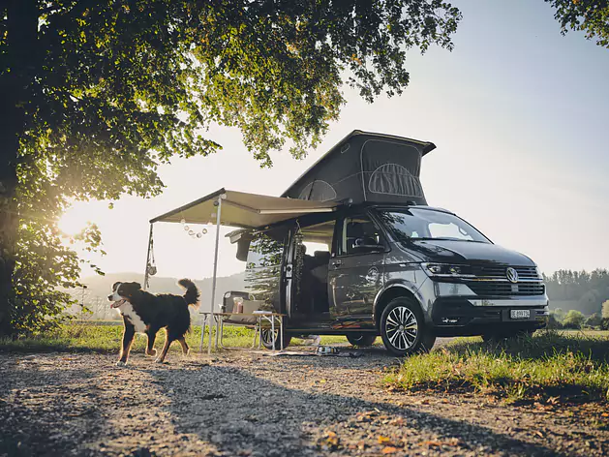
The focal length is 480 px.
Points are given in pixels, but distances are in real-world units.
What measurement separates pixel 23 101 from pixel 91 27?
209 centimetres

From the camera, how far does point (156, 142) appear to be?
9516 mm

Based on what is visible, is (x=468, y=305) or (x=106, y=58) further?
(x=106, y=58)

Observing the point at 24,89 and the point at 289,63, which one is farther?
the point at 289,63

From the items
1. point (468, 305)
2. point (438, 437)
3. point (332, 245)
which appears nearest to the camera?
point (438, 437)

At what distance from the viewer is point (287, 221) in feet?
29.5

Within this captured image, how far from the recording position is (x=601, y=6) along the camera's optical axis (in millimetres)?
9859

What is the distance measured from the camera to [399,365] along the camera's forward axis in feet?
19.0

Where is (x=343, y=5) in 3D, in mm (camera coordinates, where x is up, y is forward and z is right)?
(4367, 9414, 758)

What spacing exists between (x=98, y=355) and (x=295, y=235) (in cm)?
372

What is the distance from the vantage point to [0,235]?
27.6ft

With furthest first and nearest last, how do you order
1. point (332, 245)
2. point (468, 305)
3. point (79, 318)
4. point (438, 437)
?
point (79, 318), point (332, 245), point (468, 305), point (438, 437)

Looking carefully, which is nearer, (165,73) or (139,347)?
(139,347)

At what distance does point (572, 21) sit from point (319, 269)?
301 inches

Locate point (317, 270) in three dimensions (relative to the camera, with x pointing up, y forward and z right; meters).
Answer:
(-0.75, 8.60, 0.23)

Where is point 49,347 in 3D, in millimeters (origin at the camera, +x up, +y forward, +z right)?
(-1883, 7637, -4042)

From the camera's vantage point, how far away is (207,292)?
11438 mm

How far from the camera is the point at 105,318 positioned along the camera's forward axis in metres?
11.3

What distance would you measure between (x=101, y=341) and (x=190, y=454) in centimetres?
713

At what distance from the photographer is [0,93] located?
8.22 meters

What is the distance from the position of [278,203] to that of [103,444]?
19.2 feet

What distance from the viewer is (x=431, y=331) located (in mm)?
6074

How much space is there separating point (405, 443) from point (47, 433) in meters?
2.03
